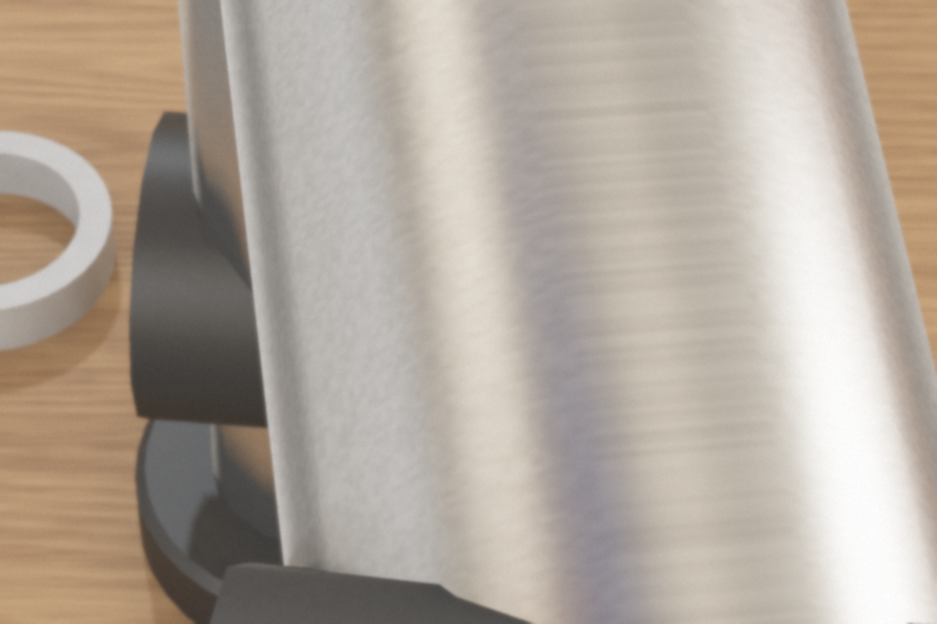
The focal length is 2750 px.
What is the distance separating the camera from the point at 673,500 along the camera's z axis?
29.3 cm

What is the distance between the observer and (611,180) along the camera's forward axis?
31.2cm

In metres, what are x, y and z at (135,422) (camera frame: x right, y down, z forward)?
(-0.130, 0.043, 1.076)

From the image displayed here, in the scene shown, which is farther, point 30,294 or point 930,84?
point 930,84

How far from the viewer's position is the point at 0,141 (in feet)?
3.752

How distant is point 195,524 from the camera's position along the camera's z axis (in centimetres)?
99.9

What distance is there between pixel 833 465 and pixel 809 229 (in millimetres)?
31

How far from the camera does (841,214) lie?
0.322 metres

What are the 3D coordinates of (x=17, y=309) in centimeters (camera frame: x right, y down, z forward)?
(-17.8, -0.1, 108.4)

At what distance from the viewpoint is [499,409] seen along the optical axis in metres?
0.302

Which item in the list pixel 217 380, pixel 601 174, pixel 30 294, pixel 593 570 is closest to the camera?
pixel 593 570

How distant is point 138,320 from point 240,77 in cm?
54.9

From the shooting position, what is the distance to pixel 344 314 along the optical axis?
32.0 cm

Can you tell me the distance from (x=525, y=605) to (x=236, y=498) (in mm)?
711

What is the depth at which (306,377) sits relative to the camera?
0.323 metres

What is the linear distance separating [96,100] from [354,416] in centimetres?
90.1

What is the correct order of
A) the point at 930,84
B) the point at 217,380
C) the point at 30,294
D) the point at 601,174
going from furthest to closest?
the point at 930,84, the point at 30,294, the point at 217,380, the point at 601,174

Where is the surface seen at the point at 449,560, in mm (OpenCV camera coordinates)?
(-2, 27, 297)

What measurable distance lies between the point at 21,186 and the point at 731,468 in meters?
0.886

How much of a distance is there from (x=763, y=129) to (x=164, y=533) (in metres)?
0.698

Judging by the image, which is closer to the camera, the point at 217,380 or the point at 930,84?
the point at 217,380

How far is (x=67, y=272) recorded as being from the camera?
109.5cm
